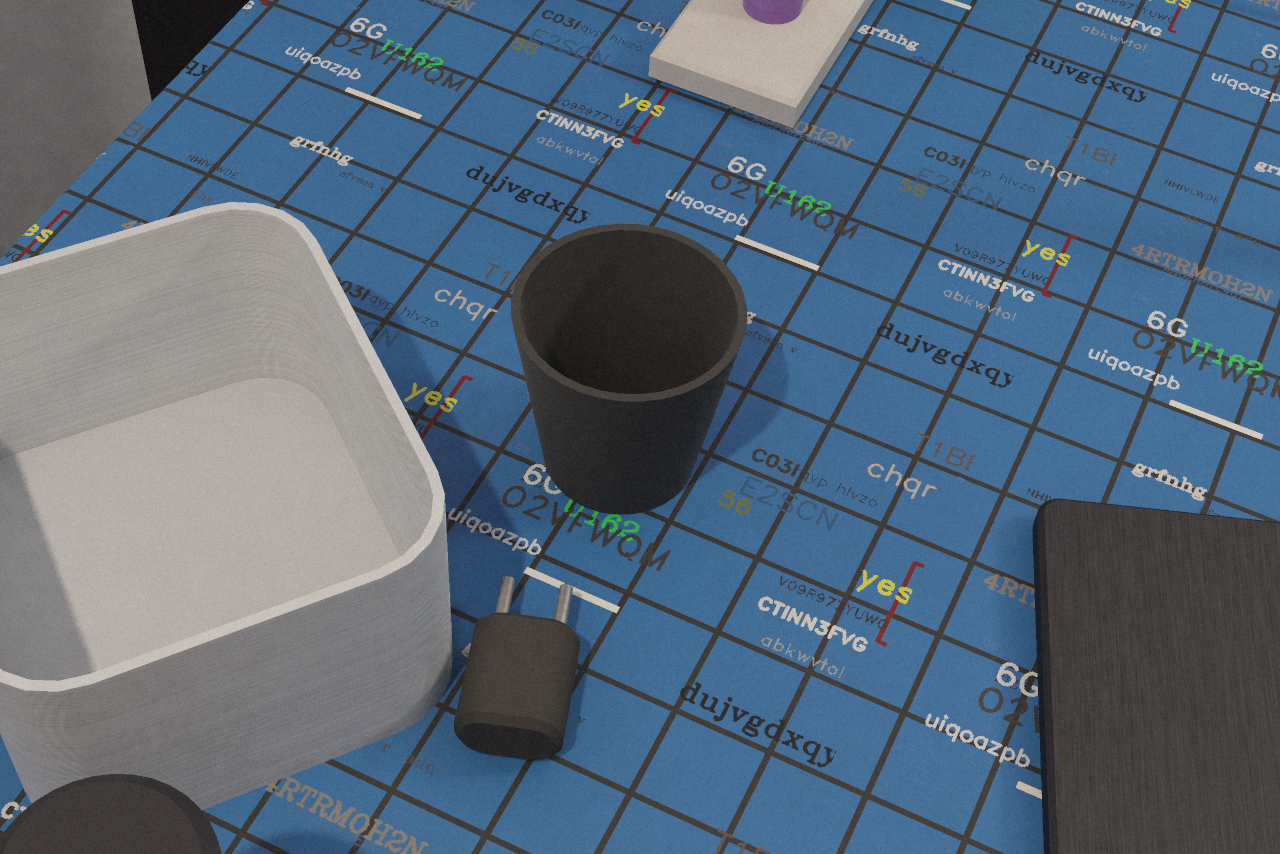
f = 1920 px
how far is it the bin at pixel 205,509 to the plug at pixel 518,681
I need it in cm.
The plug at pixel 518,681 lies at a distance from the bin at pixel 205,509 of about 13.4 cm.
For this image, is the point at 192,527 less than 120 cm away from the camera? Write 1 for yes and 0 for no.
1
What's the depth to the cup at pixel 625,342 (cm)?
Along the camera's viewing axis, the cup at pixel 625,342 is 67.1 cm out.
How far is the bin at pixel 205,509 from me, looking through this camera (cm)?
Measured from the camera, the bin at pixel 205,509 is 64.9 cm away.
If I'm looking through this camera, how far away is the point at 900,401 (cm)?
The point at 900,401 sits 69.7 cm from the camera.
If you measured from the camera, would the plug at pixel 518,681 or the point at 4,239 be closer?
Of the two, the plug at pixel 518,681 and the point at 4,239, the one nearest the camera is the plug at pixel 518,681.
